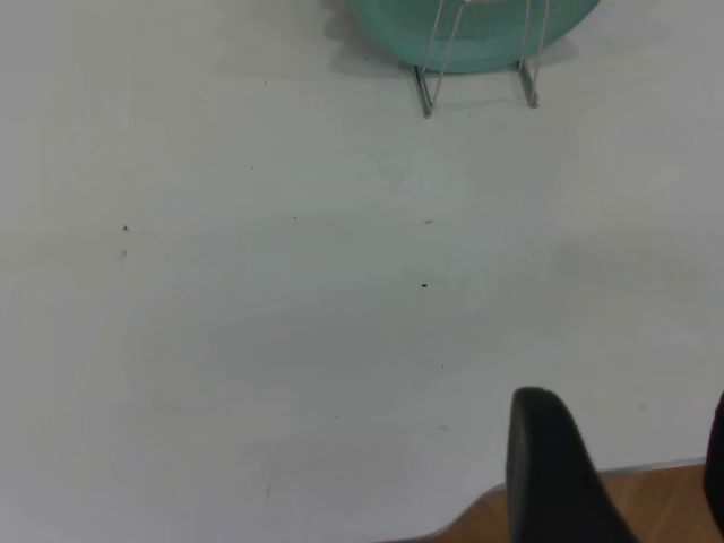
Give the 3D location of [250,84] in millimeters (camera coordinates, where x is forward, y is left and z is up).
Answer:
(549, 94, 154)

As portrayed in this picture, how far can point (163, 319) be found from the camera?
0.462 meters

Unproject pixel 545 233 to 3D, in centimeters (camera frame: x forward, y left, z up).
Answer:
(49.5, -12.5, 3.3)

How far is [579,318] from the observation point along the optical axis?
1.532 feet

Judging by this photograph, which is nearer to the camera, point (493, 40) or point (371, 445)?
point (371, 445)

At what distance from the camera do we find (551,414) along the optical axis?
0.112 metres

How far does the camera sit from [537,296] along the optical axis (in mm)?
473

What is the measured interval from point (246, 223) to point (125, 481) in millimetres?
188

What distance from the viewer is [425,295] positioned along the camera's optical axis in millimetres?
472

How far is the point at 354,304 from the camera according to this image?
1.537 ft

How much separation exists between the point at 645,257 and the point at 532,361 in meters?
0.116

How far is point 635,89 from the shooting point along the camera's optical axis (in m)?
0.552

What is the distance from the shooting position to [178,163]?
1.691 ft

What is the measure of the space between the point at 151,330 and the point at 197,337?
3.1cm

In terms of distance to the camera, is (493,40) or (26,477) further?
(493,40)

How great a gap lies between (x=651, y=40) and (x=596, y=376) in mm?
300

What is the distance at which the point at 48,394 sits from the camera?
0.439m

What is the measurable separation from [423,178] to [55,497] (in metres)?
0.320

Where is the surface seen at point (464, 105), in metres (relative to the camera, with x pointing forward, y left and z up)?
(0.544, -0.074, 0.136)

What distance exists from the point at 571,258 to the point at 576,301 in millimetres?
33
